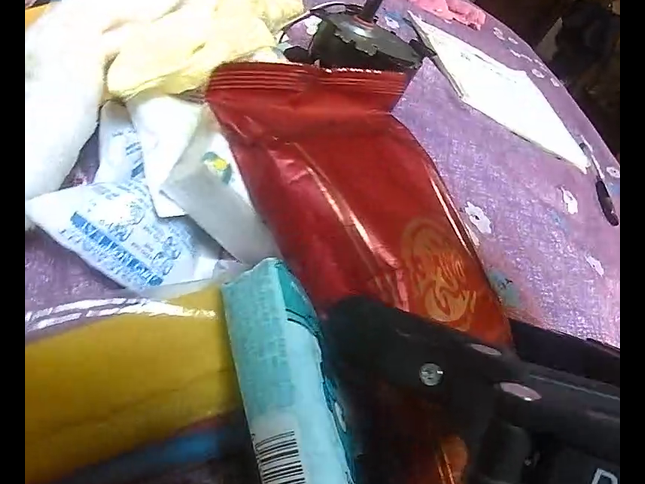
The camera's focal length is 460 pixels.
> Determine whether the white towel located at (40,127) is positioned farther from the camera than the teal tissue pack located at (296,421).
yes
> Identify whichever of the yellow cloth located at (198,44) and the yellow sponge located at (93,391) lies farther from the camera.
Of the yellow cloth located at (198,44) and the yellow sponge located at (93,391), the one farther from the camera is the yellow cloth.
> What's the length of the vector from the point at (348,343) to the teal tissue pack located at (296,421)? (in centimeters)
The Euclidean distance from the point at (348,343) to the teal tissue pack located at (296,421) measures 2.6 cm.
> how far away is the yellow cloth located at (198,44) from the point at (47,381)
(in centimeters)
Measured point to point, the point at (47,381) and the yellow cloth located at (198,44) are 13.0 cm apart.
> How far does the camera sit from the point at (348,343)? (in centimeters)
The camera is separated from the point at (348,343) by 10.9 cm.
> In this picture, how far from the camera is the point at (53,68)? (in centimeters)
Measured from the camera, the point at (53,68) is 12.4 cm away.
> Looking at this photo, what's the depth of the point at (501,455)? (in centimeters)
In this image, the depth of the point at (501,455) is roughly 7.0 cm.
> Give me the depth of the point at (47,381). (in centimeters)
In this image, the depth of the point at (47,381) is roughly 8.6 cm.
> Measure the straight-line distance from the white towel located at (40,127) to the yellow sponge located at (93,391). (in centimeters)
Going straight from the white towel located at (40,127) to the yellow sponge located at (93,391) covers 8.4 cm.
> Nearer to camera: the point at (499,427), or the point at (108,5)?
Of the point at (499,427) and the point at (108,5), the shallower in depth is the point at (499,427).
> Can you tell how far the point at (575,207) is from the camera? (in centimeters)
From where the picture was taken, the point at (575,207) is about 33.5 cm away.
